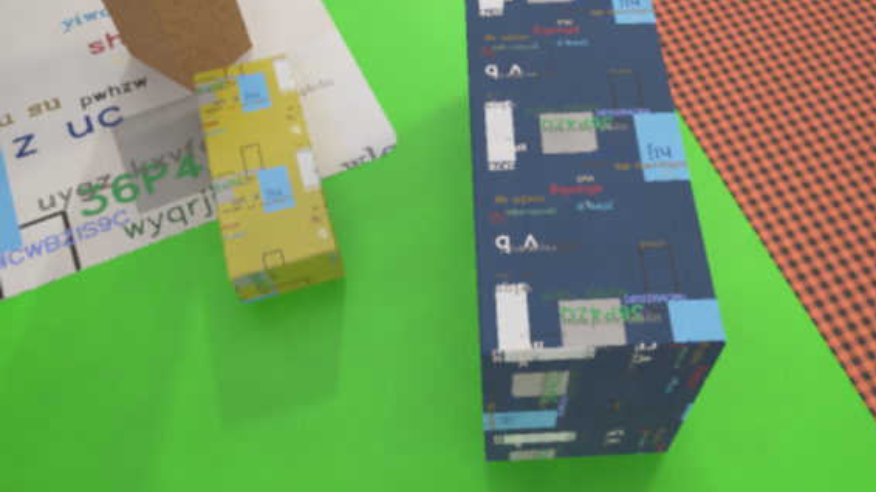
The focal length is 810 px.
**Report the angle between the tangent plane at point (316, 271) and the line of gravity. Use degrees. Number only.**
0

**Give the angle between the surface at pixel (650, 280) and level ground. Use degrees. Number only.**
0

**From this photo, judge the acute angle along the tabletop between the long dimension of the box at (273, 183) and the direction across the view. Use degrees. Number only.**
74

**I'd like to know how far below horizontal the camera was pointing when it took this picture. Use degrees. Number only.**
57

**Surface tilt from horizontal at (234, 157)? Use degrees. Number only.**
0

